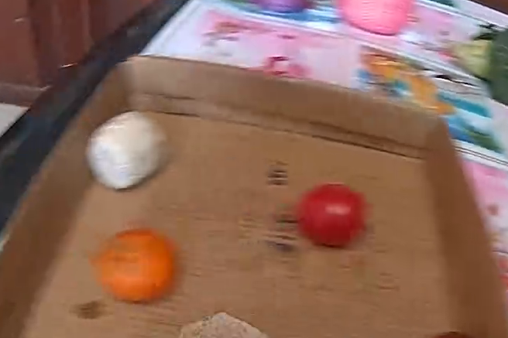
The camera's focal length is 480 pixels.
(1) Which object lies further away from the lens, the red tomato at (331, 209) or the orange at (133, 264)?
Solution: The red tomato
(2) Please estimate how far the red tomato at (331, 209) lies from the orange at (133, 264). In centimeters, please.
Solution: About 9.6 cm
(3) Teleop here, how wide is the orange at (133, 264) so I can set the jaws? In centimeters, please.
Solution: About 3.4 cm
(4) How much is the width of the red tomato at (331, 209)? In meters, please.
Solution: About 0.033 m
